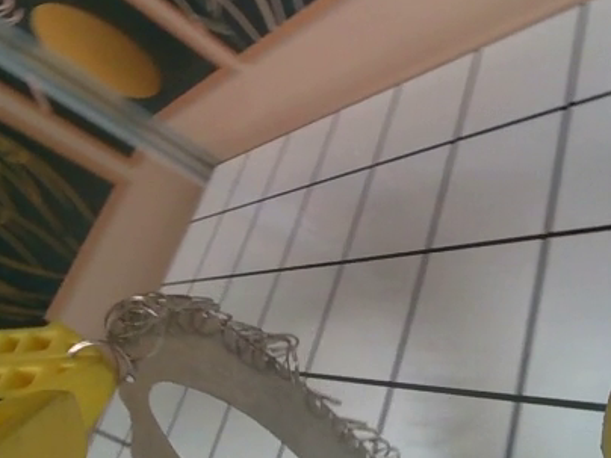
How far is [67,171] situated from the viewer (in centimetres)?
85.2

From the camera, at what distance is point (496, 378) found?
0.341 m

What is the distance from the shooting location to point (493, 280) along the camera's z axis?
1.235 feet

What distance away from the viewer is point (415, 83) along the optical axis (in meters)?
0.569

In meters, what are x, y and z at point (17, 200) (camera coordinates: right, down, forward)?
(-0.386, -0.039, 0.812)

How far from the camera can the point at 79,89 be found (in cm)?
85.3

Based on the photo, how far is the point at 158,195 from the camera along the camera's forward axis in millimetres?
920

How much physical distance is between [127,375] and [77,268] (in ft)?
2.160

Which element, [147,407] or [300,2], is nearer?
[147,407]

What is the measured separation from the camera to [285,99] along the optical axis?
73.4cm

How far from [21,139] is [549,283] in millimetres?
731

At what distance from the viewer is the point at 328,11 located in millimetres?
571

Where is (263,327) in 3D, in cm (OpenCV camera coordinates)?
(-3.9, 9.2, 57.4)

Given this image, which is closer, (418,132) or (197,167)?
(418,132)

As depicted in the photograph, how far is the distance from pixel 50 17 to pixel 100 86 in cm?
13.1

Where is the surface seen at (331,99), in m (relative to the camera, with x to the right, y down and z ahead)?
(0.031, -0.151, 0.685)

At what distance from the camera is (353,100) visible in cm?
65.7

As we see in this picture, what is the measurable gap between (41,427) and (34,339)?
17.5cm

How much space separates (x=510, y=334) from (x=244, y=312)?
32.7 cm

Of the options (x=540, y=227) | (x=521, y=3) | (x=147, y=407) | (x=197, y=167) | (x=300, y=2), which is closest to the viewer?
(x=147, y=407)

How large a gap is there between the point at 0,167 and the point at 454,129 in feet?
2.025

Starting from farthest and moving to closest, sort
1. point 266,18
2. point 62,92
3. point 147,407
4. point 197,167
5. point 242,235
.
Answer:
point 197,167
point 62,92
point 242,235
point 266,18
point 147,407

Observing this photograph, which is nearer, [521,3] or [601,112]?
[601,112]
